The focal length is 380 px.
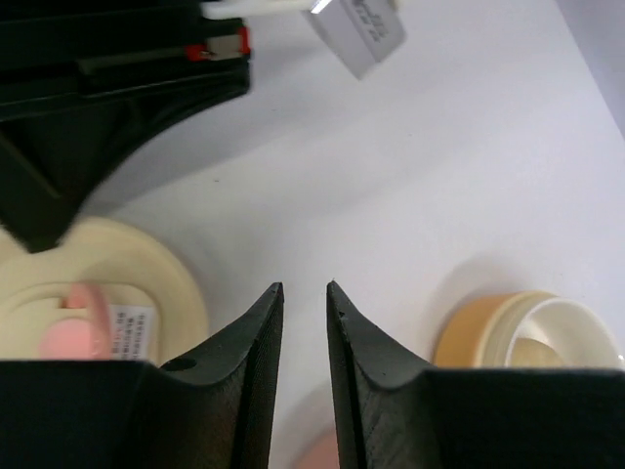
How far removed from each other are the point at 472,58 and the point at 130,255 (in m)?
0.303

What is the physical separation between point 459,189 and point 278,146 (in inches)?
5.56

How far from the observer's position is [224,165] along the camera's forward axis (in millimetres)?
216

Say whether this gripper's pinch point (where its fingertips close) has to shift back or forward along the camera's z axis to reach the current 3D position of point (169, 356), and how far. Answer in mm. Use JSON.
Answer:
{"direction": "forward", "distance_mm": 26}

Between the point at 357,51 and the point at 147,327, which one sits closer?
the point at 357,51

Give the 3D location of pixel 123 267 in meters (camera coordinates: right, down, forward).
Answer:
(-0.086, 0.013, 0.174)

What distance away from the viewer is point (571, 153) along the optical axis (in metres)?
0.348

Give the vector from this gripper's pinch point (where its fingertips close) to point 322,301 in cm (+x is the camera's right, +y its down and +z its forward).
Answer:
(1.0, 1.7, 7.6)

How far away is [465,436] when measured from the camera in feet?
0.102

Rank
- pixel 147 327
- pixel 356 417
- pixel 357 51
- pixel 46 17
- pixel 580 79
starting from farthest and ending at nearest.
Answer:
pixel 580 79
pixel 147 327
pixel 357 51
pixel 46 17
pixel 356 417

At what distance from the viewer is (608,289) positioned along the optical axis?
1.092ft

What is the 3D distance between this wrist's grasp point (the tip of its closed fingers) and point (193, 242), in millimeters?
81

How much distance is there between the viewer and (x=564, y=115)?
354 mm

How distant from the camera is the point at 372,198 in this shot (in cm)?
25.2

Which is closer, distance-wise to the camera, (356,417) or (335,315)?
(356,417)

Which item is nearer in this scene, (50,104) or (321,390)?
(50,104)

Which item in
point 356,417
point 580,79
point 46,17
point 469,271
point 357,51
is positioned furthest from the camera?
point 580,79

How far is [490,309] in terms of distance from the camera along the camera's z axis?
0.230 meters

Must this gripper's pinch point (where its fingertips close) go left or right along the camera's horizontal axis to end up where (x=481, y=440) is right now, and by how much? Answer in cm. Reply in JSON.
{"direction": "right", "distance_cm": 1.8}

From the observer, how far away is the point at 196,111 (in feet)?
0.427

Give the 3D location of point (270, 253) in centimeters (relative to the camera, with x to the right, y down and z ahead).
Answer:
(-2.4, 0.9, 21.7)

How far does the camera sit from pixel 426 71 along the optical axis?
29.2 centimetres

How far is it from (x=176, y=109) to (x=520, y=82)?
32.6 centimetres

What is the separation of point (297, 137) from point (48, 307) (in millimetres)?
157

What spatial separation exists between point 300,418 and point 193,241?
0.112 metres

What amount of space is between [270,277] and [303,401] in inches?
2.77

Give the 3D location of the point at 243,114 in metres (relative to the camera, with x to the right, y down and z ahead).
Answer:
(-0.041, -0.073, 0.226)
